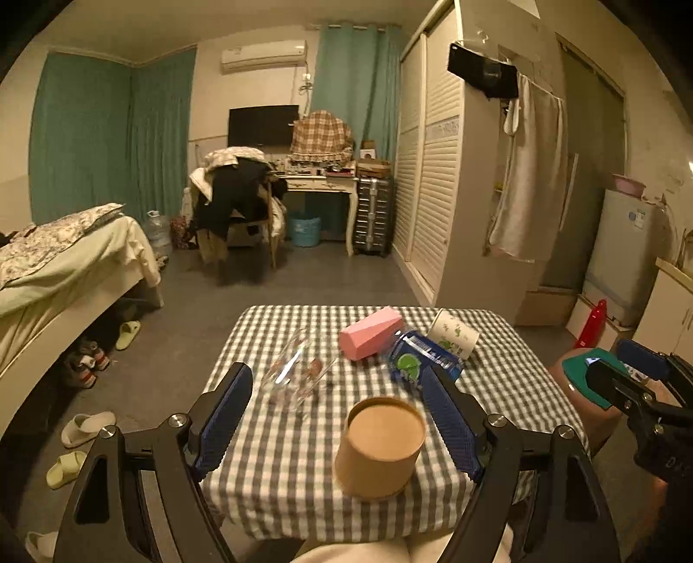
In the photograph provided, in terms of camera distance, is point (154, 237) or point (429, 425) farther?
point (154, 237)

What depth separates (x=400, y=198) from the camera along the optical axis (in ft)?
7.109

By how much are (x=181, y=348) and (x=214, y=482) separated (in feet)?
3.580

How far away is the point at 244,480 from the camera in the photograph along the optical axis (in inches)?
8.65

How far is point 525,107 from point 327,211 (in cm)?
199.4

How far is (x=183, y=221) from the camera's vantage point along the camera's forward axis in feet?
7.703

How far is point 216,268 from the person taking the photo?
1.813m

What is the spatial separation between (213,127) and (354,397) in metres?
2.943

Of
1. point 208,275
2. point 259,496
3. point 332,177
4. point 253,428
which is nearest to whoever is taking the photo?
point 259,496

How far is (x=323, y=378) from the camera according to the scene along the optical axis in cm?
37.2

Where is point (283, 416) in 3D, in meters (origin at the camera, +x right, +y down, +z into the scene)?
(-0.067, 0.148, 0.305)

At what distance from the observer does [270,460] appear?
24.8 cm

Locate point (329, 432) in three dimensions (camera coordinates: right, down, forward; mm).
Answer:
(-9, 160, 287)

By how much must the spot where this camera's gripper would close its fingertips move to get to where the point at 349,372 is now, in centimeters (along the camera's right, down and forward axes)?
(1.8, 7.7, 25.3)

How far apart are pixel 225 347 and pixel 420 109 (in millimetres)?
1927

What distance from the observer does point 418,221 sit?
180.1 centimetres

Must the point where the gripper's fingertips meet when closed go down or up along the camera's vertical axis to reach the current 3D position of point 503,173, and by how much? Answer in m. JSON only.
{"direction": "up", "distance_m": 0.631}

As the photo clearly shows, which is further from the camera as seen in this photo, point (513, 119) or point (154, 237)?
point (154, 237)

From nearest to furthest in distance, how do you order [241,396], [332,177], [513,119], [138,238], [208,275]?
[241,396]
[513,119]
[138,238]
[208,275]
[332,177]

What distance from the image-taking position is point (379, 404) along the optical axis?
0.779 feet

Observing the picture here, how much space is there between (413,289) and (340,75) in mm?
2155

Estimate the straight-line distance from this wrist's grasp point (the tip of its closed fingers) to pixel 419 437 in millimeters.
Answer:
129

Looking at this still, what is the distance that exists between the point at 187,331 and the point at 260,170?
39.67 inches

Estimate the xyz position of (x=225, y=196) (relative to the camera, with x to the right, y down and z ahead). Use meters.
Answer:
(-0.642, -0.575, 1.359)

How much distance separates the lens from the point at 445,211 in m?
1.296

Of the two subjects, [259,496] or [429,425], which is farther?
[429,425]

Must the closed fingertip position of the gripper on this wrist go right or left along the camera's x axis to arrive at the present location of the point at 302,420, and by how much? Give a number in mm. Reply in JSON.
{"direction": "left", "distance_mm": 42}
